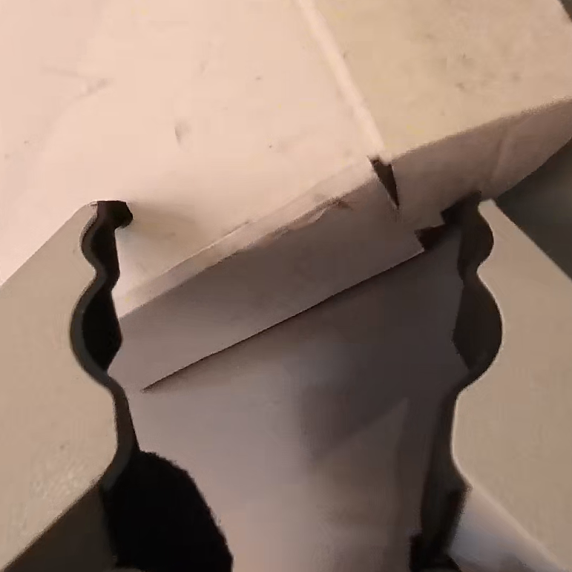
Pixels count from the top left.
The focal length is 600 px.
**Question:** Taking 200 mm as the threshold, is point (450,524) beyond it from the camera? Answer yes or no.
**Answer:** No

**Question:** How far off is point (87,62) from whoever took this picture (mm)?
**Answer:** 169 mm

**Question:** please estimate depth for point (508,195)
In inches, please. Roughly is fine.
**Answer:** 6 in

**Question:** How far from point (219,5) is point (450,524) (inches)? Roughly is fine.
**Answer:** 5 in

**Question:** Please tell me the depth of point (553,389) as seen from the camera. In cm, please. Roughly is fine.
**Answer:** 8 cm

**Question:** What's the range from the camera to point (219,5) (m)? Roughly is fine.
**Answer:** 0.15 m

